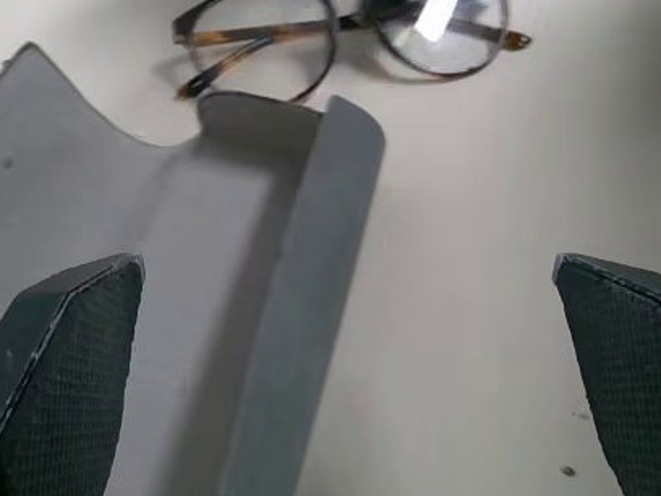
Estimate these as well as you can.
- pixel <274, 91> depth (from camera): 22.9 centimeters
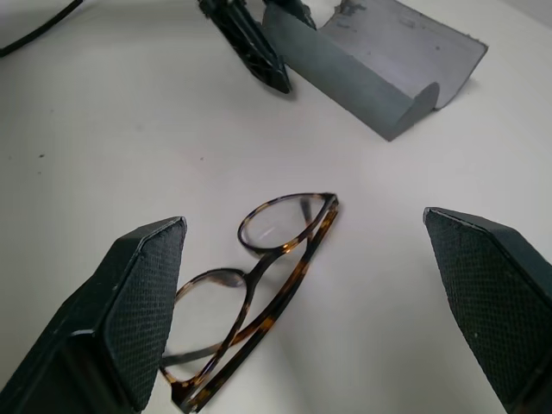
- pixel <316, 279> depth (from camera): 18.5 centimeters
